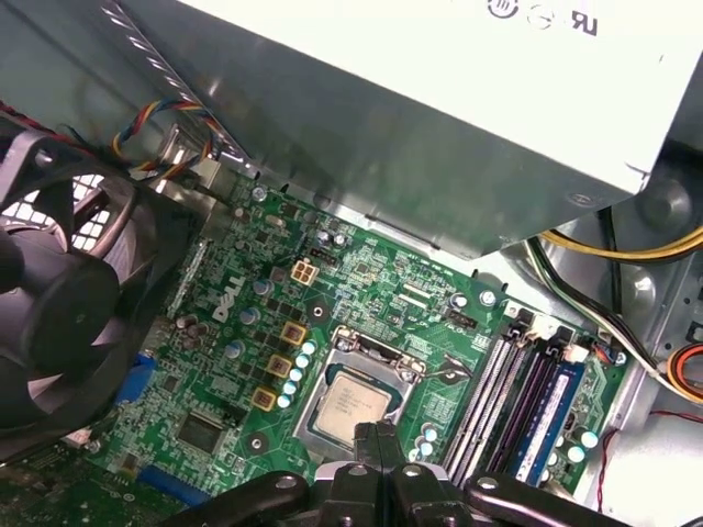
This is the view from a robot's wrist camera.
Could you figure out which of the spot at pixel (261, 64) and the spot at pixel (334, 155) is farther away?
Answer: spot at pixel (334, 155)
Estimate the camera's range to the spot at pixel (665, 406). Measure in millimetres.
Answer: 228
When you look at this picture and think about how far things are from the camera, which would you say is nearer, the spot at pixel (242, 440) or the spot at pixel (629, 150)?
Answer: spot at pixel (629, 150)
